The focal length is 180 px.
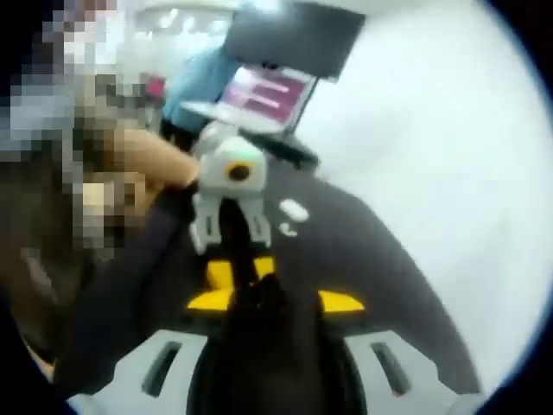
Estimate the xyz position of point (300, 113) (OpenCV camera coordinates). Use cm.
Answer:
(31.3, -133.6, 229.3)

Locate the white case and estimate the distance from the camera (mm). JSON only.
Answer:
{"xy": [294, 209], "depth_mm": 376}

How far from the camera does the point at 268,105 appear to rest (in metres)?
0.702

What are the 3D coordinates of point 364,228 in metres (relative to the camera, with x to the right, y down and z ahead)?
(0.256, 0.057, 0.498)

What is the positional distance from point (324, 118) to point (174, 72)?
2293 mm

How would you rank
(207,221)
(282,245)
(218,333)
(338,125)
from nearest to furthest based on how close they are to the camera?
(218,333) < (207,221) < (282,245) < (338,125)

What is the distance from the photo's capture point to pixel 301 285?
0.223m

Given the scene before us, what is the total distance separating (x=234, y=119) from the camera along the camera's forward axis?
57.9 centimetres

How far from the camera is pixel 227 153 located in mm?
173

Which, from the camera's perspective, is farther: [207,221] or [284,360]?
[207,221]

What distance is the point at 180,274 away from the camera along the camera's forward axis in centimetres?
16.5

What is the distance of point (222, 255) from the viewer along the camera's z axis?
17.4 centimetres

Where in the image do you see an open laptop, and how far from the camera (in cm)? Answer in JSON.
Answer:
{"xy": [268, 91], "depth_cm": 69.2}

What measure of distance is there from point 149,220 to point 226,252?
12.8cm

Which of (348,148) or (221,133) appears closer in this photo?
(221,133)

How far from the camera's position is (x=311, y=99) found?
6.757ft

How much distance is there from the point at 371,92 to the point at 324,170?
0.693 metres

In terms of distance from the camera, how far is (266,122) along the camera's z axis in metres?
0.698

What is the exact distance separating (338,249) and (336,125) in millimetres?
1260
